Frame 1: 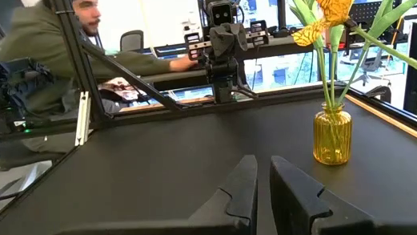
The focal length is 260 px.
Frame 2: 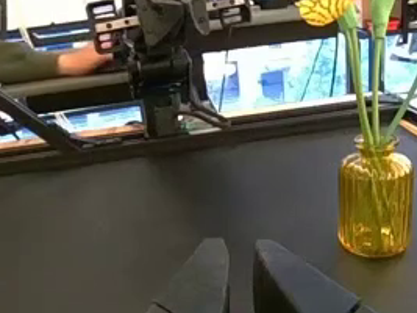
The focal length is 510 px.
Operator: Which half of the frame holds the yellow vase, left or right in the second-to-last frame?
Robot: right
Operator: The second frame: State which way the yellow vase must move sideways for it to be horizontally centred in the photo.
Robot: left
